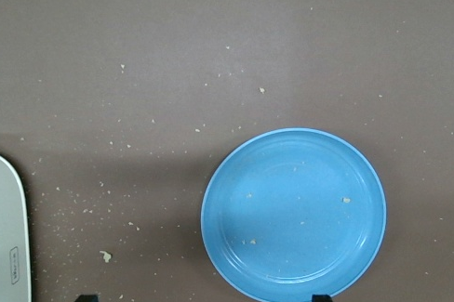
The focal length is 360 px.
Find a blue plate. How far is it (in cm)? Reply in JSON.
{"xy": [293, 208], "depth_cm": 40.3}
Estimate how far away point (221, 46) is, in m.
0.378
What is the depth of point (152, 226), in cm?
40.6
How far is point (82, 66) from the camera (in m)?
0.376
